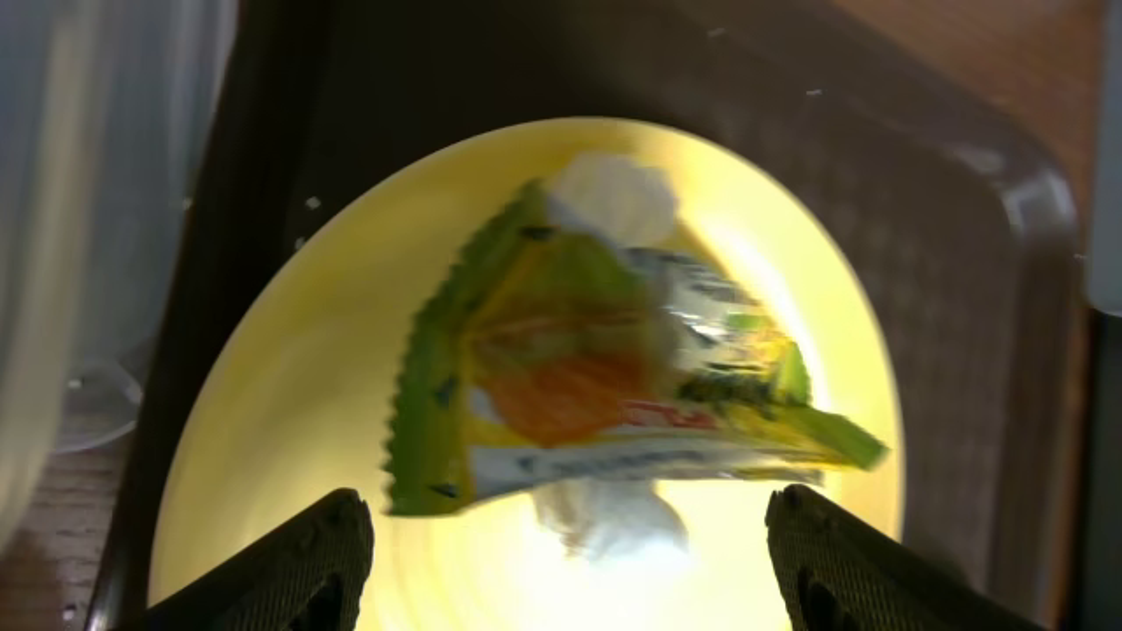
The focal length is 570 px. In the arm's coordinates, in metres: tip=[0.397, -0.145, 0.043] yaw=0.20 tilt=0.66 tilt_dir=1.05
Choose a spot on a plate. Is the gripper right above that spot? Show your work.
Plate: at (286, 432)
Spot straight below the gripper: (479, 464)
Offset right in the picture: about -0.041 m
Offset up in the picture: about 0.011 m
Picture right, in the arm's axes = (cos(yaw), sin(yaw)) = (cos(0.20), sin(0.20)) = (0.980, 0.199)
Picture up, in the arm's axes = (-sin(yaw), cos(yaw)) = (-0.199, 0.980)
Move = offset right * picture right + offset up * picture up = -0.041 * (0.980, 0.199) + 0.011 * (-0.199, 0.980) = (-0.042, 0.003) m
New position = tip + move = (0.397, -0.145) + (-0.042, 0.003) = (0.355, -0.142) m
Distance to move = sqrt((-0.042)^2 + 0.003^2) = 0.042 m
Lined up (within 0.02 m)? 0.042 >= 0.02, so no
